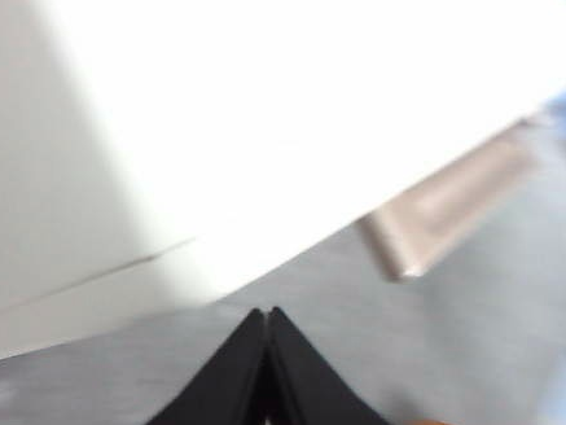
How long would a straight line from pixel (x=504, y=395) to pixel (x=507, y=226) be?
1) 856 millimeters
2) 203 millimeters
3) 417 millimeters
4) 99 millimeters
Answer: 2
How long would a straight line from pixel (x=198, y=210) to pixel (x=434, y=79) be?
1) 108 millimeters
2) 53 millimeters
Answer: 1
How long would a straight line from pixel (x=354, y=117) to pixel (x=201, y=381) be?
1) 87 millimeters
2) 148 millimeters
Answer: 1
